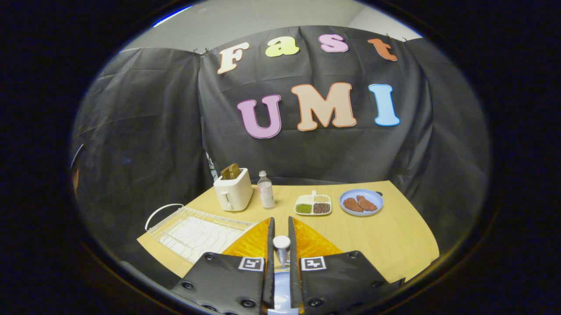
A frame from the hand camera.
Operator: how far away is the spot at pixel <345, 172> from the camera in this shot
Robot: The distance between the lens and the spot at pixel <345, 172> is 816 millimetres.
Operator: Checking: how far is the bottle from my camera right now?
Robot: From where the picture was taken, the bottle is about 573 millimetres away.
